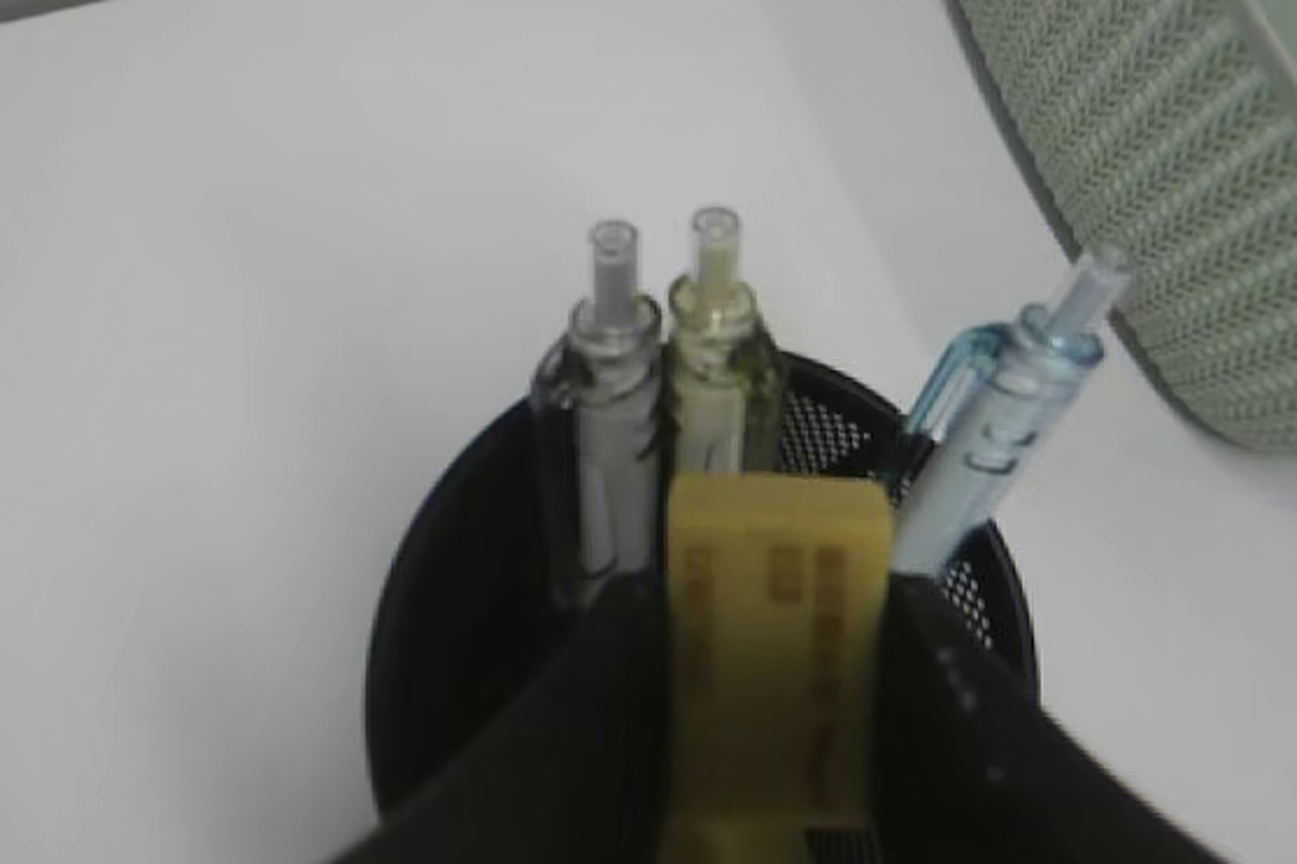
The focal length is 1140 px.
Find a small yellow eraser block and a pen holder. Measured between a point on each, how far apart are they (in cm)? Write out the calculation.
Small yellow eraser block: at (778, 557), depth ≈ 10.6 cm
Pen holder: at (469, 625), depth ≈ 14.3 cm
Gap across the image ≈ 4.0 cm
Depth gap = 14.3 − 10.6 = 3.7 cm
Total distance = √(gap across the image² + depth gap²) = √(4.0² + 3.7²) = 5.4 cm
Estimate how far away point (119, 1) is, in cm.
24.7
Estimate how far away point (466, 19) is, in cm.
26.7
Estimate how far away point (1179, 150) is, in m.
0.238
